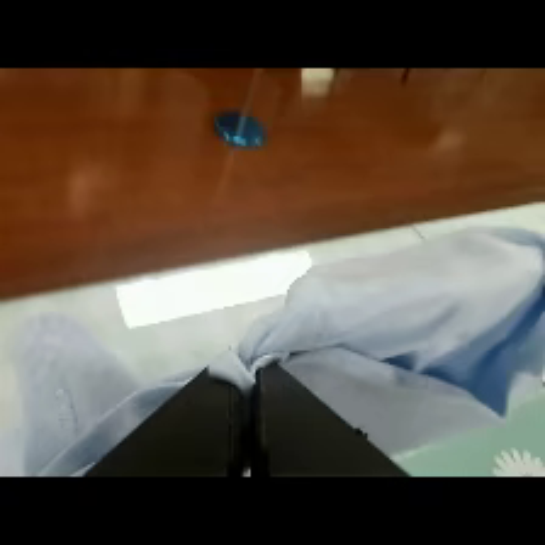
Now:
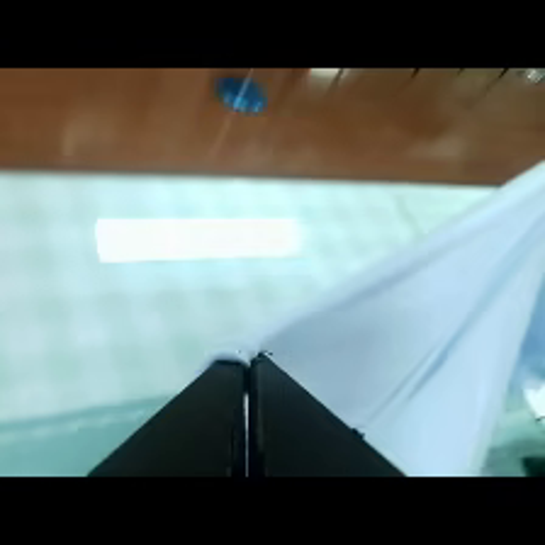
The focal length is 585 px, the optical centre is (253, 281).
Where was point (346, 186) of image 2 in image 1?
[369, 243]
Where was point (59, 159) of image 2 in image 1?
[92, 275]
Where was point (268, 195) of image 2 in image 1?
[297, 269]
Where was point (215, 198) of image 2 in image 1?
[247, 283]
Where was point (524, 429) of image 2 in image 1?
out of view
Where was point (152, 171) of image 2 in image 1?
[181, 268]
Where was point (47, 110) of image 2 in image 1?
[72, 227]
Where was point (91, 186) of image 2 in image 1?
[128, 297]
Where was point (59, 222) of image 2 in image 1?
[105, 341]
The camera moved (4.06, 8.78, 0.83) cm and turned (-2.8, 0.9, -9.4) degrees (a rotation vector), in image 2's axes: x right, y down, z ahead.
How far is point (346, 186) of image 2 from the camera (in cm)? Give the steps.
Match in image 1: (369, 243)
Lens distortion: small
Corrected for the turn = (369, 243) rotated by (2.8, -0.9, 9.4) degrees = (367, 233)
Shift in y = 233 − 186 = 47 px
Pixels from centre = 233 − 281 = -48 px
Depth = (focal length × move down − pixels from centre × move ahead) ÷ shift = (585 × 8.78 − (-48) × 0.83) ÷ 47 = (5136.3 − (-39.84)) ÷ 47 = 5176.14 ÷ 47 = 110.1 cm
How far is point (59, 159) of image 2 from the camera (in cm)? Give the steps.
Match in image 1: (92, 275)
Lens distortion: small
Corrected for the turn = (92, 275) rotated by (2.8, -0.9, 9.4) degrees = (87, 219)
Shift in y = 219 − 159 = 60 px
Pixels from centre = 219 − 281 = -62 px
Depth = (focal length × move down − pixels from centre × move ahead) ÷ shift = (585 × 8.78 − (-62) × 0.83) ÷ 60 = (5136.3 − (-51.46)) ÷ 60 = 5187.76 ÷ 60 = 86.5 cm
